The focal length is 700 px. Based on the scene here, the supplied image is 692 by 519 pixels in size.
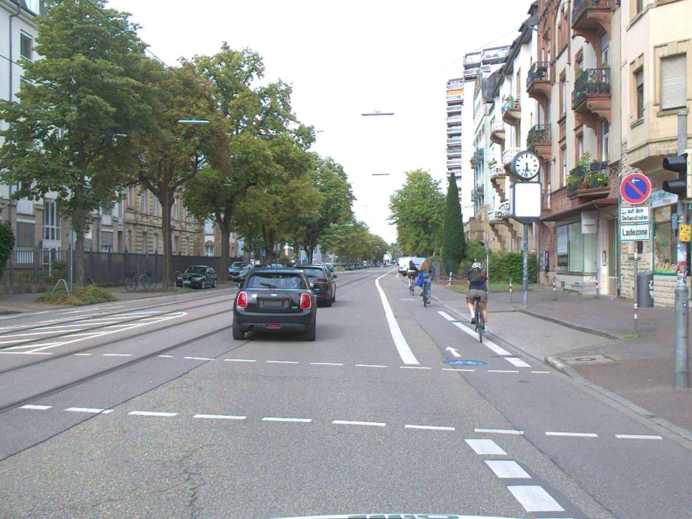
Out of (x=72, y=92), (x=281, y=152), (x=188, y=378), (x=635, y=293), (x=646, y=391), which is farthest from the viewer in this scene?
(x=281, y=152)

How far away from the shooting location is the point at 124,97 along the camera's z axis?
29944mm

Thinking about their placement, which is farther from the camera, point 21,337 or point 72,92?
point 72,92

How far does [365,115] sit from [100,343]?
2521cm

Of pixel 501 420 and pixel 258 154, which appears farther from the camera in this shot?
pixel 258 154

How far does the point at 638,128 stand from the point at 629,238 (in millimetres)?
9085

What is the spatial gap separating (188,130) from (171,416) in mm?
33303

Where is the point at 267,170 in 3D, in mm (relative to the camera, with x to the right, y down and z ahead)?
(-5360, -5786, 47814)

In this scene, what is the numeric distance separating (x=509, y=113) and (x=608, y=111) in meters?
20.2

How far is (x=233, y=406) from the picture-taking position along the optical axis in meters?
7.66

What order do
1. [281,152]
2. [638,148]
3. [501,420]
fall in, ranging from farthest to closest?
1. [281,152]
2. [638,148]
3. [501,420]

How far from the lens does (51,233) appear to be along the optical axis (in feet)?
159

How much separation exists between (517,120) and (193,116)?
911 inches

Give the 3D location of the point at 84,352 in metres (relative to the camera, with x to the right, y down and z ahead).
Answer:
(-4.46, 1.51, 12.09)

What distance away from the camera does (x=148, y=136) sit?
34.2 m

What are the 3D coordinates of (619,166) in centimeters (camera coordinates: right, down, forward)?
(1065, -345, 2690)

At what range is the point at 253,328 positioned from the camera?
44.4 ft

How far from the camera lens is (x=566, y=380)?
9.61 metres

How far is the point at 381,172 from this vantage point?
211 ft

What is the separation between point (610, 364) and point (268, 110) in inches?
1772

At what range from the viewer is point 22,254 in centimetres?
3765

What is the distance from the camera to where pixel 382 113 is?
36202 mm

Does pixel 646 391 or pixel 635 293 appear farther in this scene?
pixel 635 293
